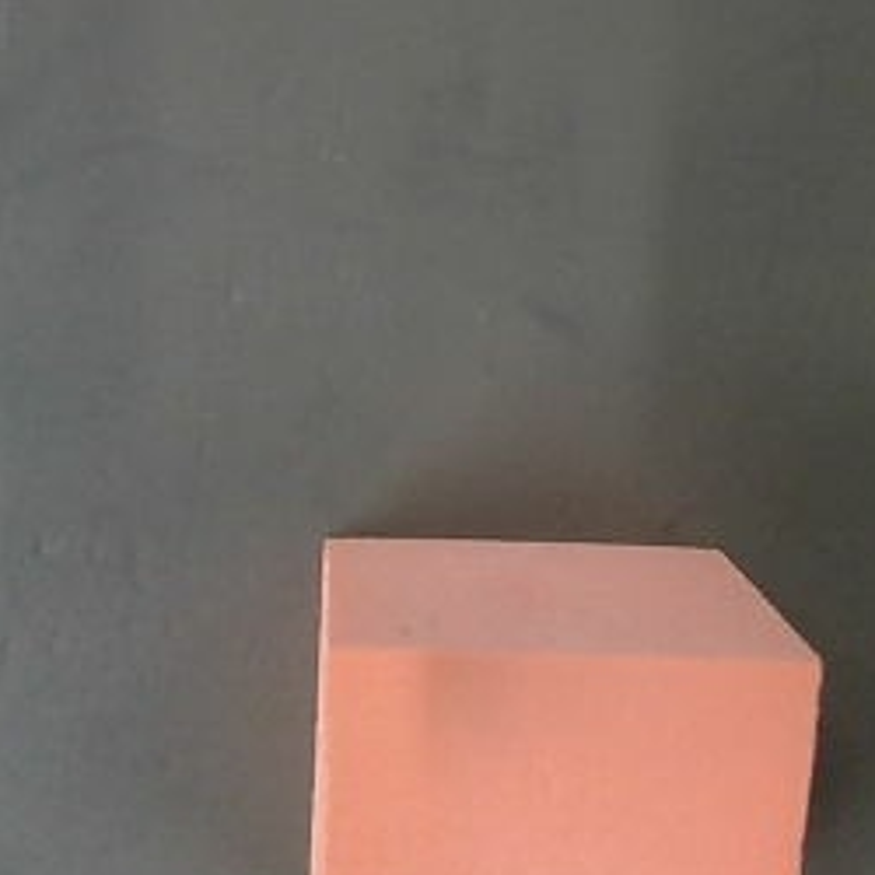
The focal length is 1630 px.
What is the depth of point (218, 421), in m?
0.246
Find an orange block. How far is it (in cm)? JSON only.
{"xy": [561, 726], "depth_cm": 19.5}
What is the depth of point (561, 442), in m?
0.250
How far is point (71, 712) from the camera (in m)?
0.250
